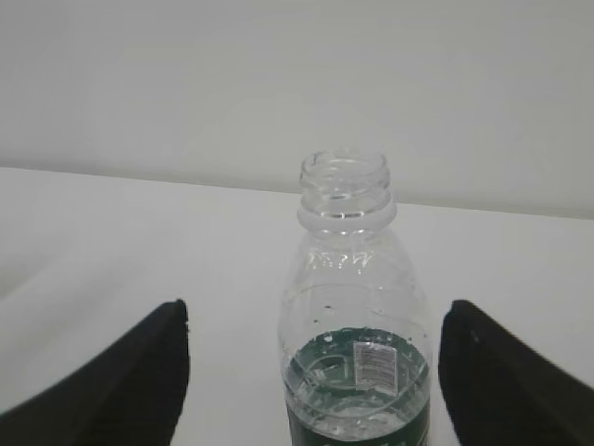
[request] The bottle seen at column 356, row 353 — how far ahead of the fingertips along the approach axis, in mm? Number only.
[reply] 47
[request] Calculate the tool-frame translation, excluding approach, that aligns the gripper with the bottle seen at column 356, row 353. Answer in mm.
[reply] right: 18, then down: 51
